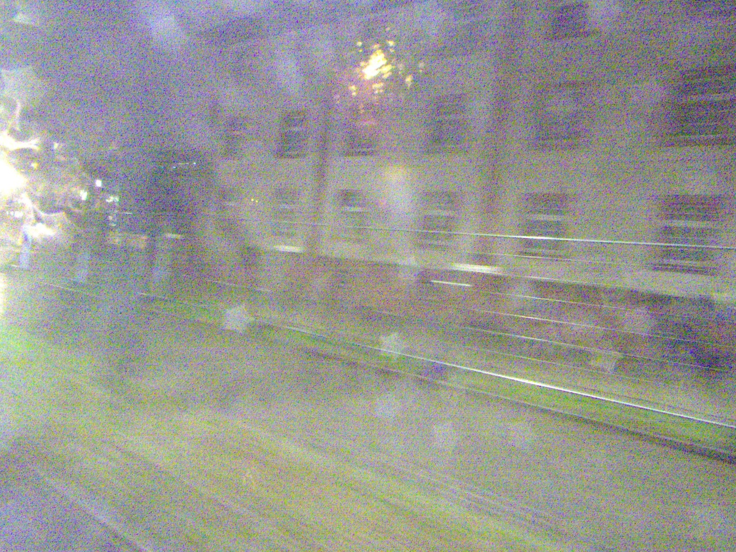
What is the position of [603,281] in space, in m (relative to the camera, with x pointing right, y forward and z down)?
(6.85, 12.78, 0.15)

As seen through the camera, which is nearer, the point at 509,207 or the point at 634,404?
the point at 634,404

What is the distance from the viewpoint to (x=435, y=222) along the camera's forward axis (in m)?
16.2

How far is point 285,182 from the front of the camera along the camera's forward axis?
20323 mm

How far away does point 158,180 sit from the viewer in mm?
3875

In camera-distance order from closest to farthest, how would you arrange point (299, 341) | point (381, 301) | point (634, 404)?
point (634, 404) → point (299, 341) → point (381, 301)

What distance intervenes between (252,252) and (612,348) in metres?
15.3

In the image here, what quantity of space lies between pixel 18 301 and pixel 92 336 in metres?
3.70

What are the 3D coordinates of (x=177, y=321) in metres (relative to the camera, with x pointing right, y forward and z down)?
(-3.71, 9.14, 0.86)

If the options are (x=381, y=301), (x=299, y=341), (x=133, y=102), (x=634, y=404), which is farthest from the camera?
(x=381, y=301)

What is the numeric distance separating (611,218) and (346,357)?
9.85 metres

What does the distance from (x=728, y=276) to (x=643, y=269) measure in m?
1.94

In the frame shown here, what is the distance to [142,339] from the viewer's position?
6.99 meters

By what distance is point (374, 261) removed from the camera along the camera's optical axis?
17.3 meters

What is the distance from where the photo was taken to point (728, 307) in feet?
36.1

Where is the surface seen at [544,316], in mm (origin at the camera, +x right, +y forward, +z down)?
(5493, 13757, 1212)

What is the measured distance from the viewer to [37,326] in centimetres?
697

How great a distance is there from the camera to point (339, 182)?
1856 cm

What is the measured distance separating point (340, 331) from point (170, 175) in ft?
18.2

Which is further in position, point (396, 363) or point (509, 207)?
point (509, 207)

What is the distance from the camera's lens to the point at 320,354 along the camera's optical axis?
23.2ft

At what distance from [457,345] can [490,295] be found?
6.22 meters

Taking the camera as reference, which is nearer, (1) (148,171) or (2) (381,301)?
(1) (148,171)
